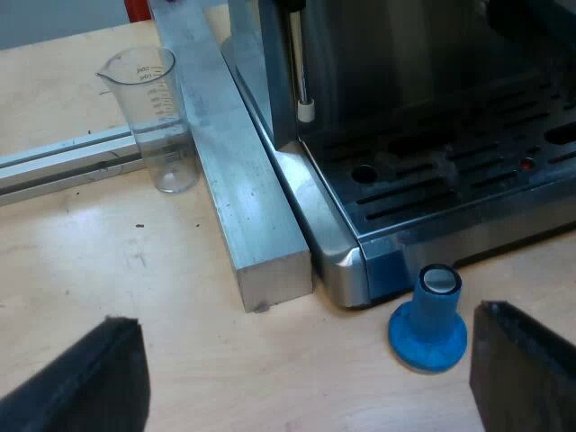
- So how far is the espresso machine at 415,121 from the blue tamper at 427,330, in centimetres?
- The distance is about 17.8 centimetres.
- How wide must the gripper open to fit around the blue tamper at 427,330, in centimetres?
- Best guess: 4.6 centimetres.
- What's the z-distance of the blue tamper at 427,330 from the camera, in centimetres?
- Somewhere near 33.6 centimetres.
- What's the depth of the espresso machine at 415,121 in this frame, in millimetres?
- Somewhere near 434 millimetres.
